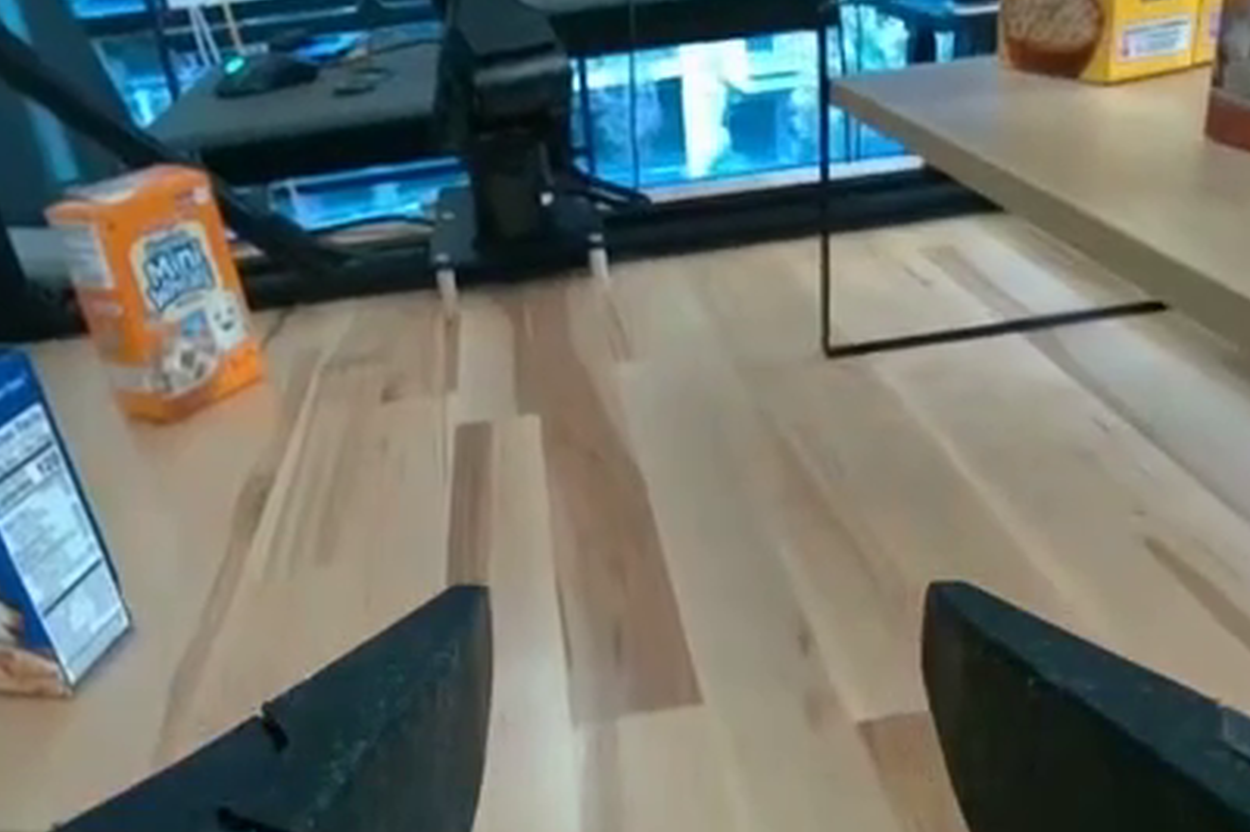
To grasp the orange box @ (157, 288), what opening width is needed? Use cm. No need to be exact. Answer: 8 centimeters
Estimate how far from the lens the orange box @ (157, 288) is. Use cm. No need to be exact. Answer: 54 centimeters
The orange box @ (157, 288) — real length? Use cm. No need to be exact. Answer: 13 centimeters
